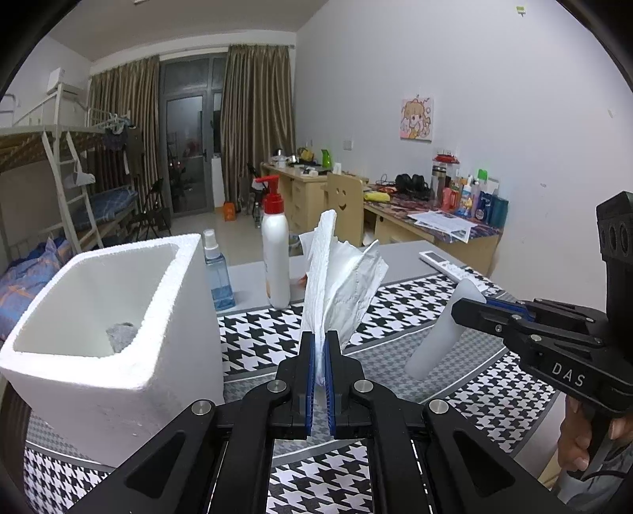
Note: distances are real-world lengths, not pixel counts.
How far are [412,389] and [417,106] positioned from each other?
5.411 ft

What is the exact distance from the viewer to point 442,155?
3.635ft

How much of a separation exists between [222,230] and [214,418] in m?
3.07

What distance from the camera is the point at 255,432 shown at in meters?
0.06

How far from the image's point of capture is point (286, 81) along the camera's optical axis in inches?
112.46

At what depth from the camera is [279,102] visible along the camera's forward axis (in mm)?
3004

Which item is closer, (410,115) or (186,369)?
(186,369)

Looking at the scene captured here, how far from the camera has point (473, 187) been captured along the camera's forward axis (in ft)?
3.25

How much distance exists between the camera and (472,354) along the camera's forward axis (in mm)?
293

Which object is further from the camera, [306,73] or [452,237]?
[306,73]

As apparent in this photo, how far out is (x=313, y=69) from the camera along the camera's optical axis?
7.591ft

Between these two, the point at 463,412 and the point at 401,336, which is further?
the point at 401,336

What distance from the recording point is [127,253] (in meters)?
0.18

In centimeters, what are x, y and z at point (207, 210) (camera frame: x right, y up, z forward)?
(-179.2, 104.0, 354.3)

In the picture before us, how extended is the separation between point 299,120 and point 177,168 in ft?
6.57

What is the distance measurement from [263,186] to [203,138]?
1419 millimetres

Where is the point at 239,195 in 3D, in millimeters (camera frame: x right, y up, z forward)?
(-1166, 1166, 3306)

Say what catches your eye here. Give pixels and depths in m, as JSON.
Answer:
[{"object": "white foam box", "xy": [119, 316], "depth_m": 0.199}]
